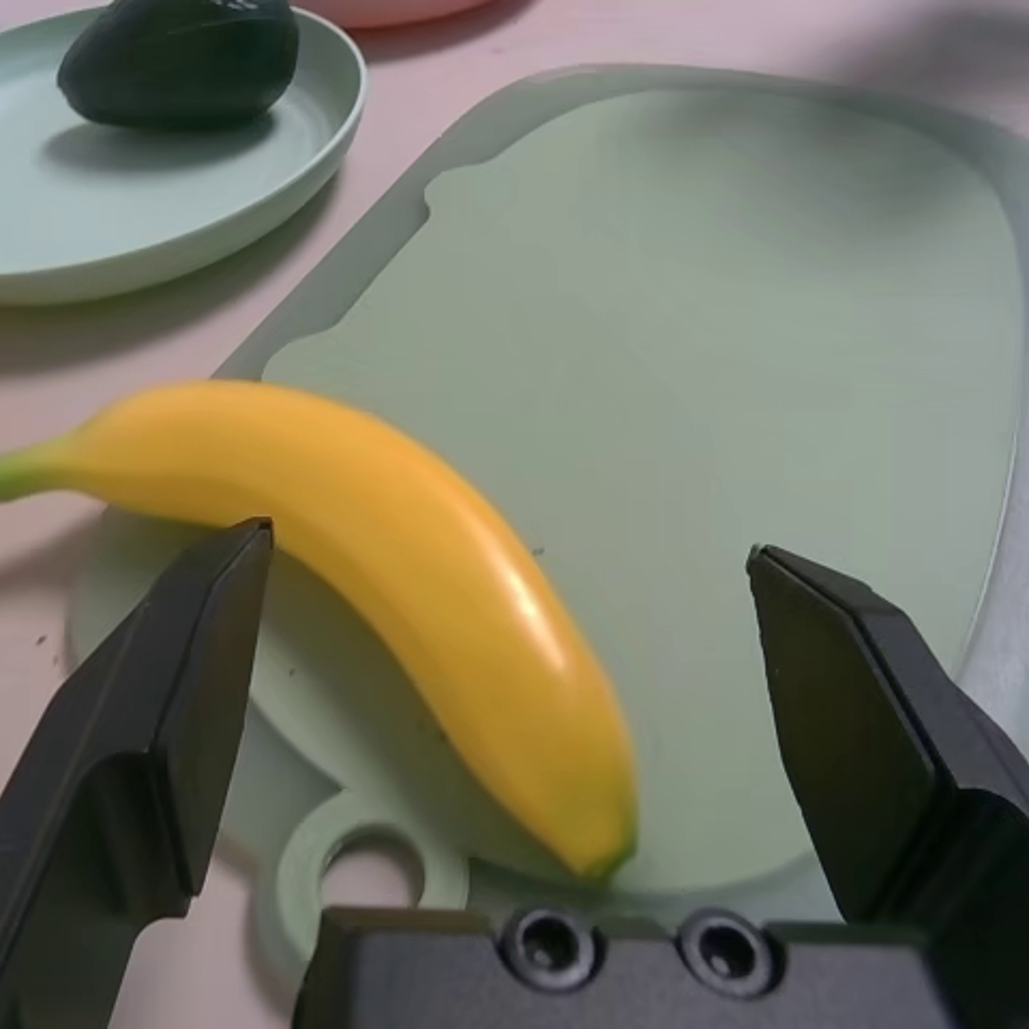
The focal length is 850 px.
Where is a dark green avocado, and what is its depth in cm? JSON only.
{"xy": [187, 65], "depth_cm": 31.1}
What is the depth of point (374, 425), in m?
0.190
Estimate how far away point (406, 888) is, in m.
0.158
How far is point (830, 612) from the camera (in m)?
0.101
